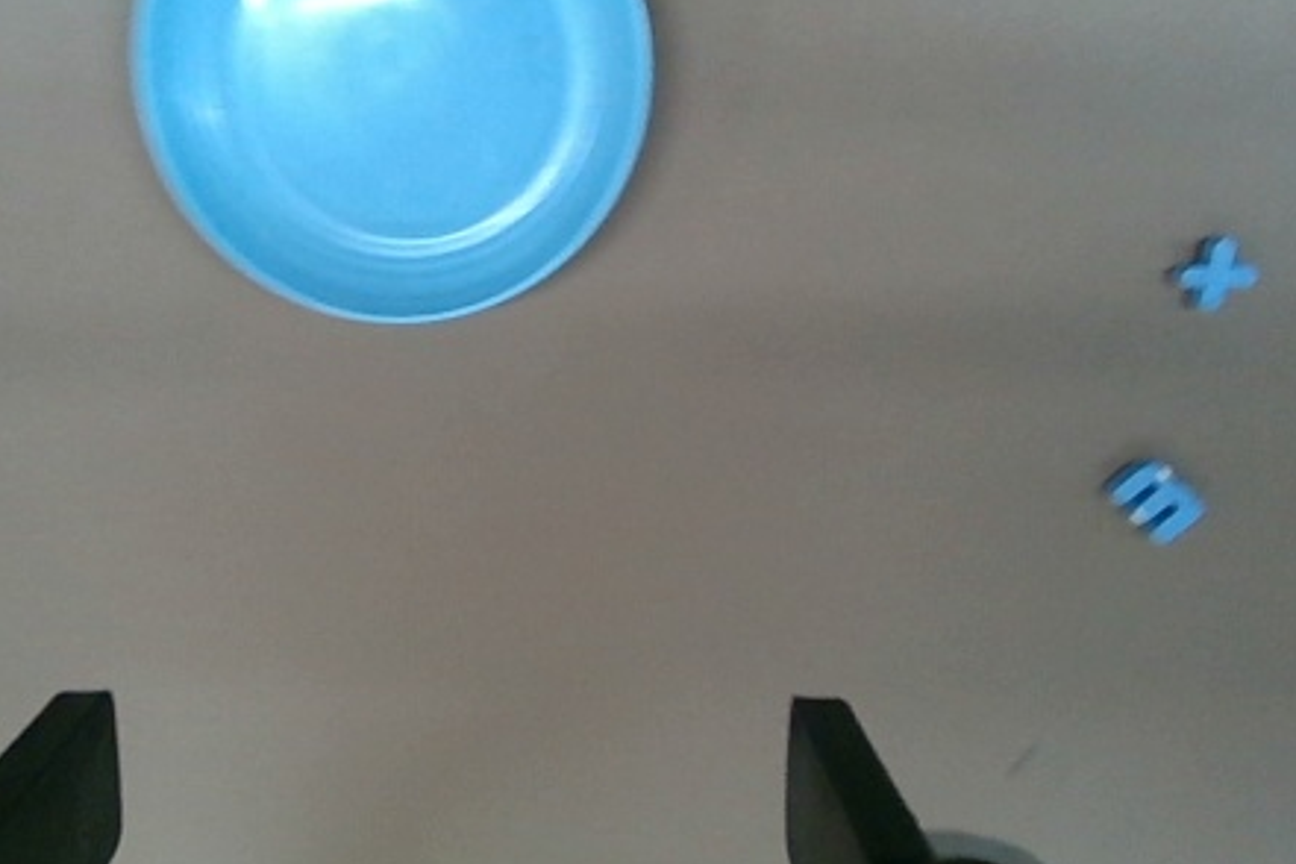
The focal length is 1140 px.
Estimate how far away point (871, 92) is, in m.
0.456
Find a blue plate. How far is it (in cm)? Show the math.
Position in the image: (395, 63)
Opposite edges: (130, 60), (653, 60)
Size in the image = 653 - 130 = 523 px
Actual size ≈ 20.2 cm
Depth = focal length * actual size / size in the image = 1140 * 20.2 / 523 = 44.0 cm
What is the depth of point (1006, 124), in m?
0.457
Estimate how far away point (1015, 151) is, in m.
0.459
